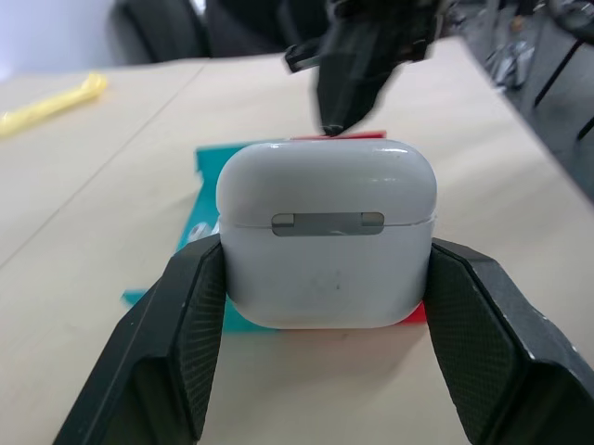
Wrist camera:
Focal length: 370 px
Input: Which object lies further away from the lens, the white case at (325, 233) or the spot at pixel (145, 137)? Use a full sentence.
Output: Of the white case at (325, 233) and the spot at pixel (145, 137), the camera is farther from the spot at pixel (145, 137).
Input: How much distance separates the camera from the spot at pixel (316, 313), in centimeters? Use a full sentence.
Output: The spot at pixel (316, 313) has a depth from the camera of 9.0 centimeters.
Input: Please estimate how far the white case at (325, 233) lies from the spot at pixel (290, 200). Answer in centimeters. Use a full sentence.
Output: The estimated distance from the spot at pixel (290, 200) to the white case at (325, 233) is 1.1 centimeters.
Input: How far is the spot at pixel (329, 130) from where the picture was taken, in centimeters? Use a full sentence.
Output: Looking through the camera, the spot at pixel (329, 130) is about 14.9 centimeters away.
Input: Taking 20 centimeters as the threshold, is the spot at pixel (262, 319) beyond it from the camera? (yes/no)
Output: No
